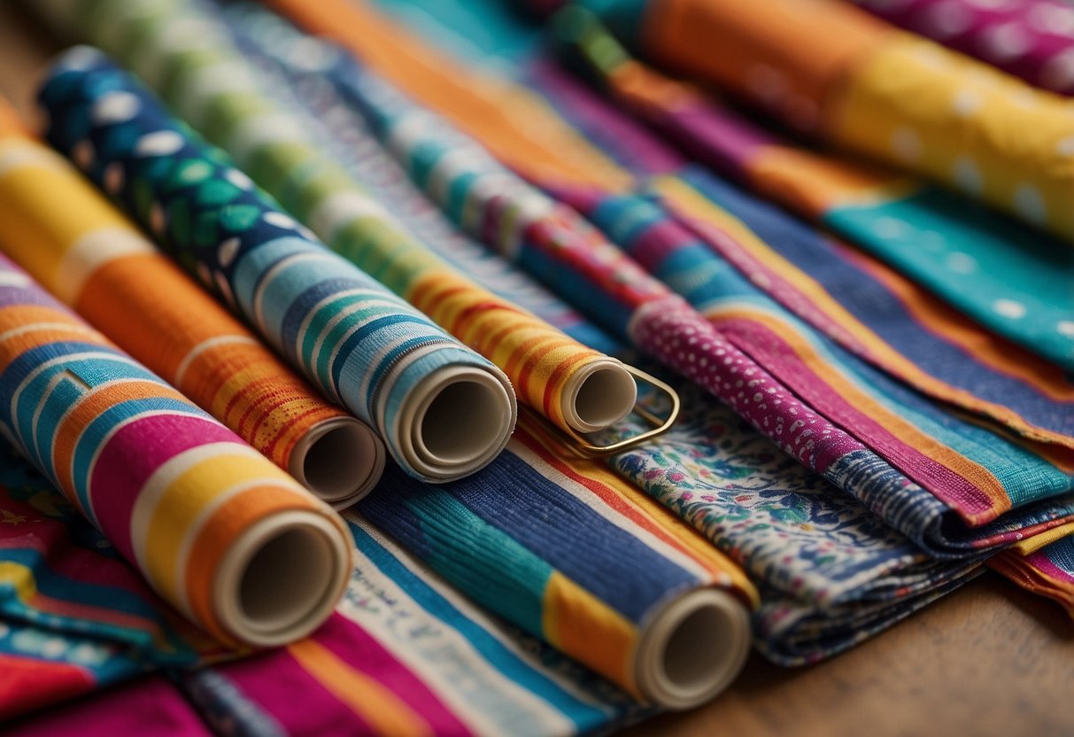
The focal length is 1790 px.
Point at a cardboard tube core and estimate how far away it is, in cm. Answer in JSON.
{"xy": [282, 578], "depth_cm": 47.7}
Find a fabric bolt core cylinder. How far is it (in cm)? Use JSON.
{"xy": [282, 276], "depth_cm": 51.9}
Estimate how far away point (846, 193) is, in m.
0.645
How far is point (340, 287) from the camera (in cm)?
51.0
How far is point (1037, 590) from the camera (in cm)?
49.9
